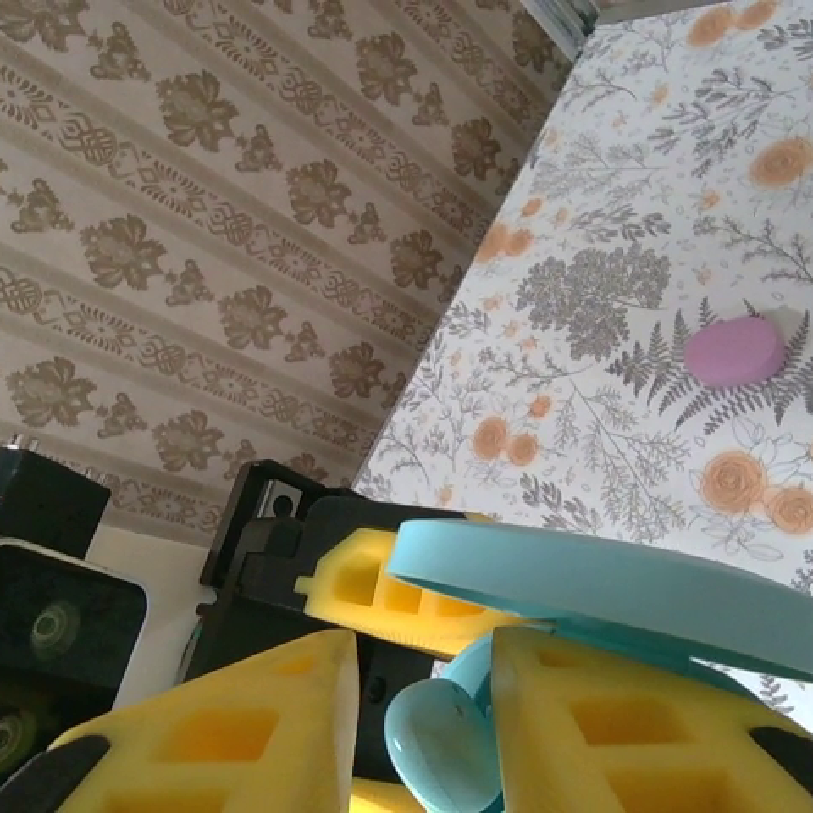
you're the gripper. is the small purple disc @ (732, 349) less than 20 centimeters from your fingertips?
=> no
Should the gripper go up or down in the onboard camera view so it's aimed squarely at the earbud @ (446, 746)?
=> down
How far does the camera sit from the earbud @ (446, 746)? I need it in cm. A rough figure will do.
=> 10
